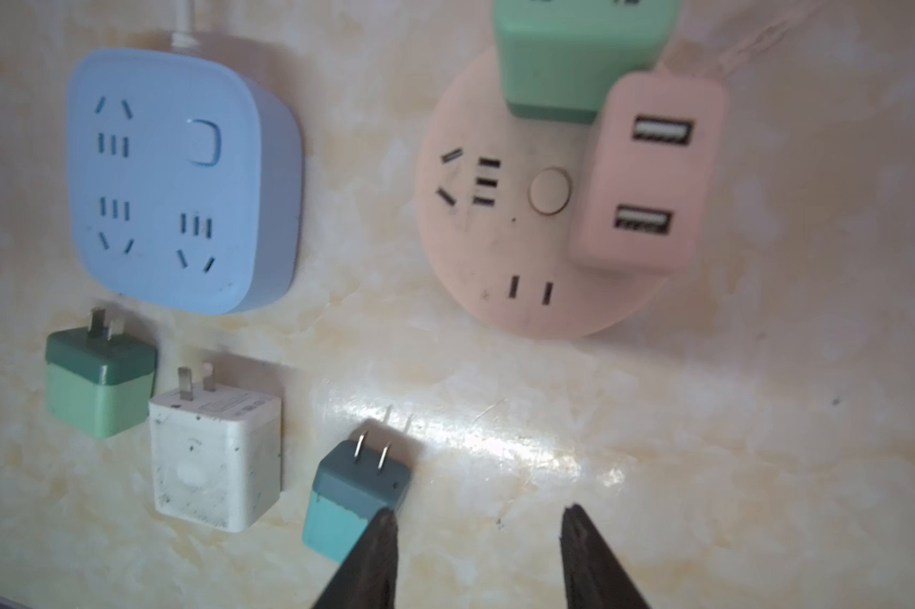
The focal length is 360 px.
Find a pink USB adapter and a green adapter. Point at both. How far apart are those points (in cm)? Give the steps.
Pink USB adapter: pixel (646, 173), depth ~ 8.0 cm
Green adapter: pixel (568, 55), depth ~ 8.4 cm
Difference in the image plane ~ 3.2 cm
Depth difference = 8.4 - 8.0 = 0.4 cm
Straight-line distance = sqrt(difference in the image plane**2 + depth difference**2) = sqrt(3.2**2 + 0.4**2) = 3.2 cm
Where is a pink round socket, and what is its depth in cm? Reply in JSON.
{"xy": [522, 251], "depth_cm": 13.2}
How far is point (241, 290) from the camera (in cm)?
15.4
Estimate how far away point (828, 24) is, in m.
0.129
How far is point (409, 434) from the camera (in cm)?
18.5
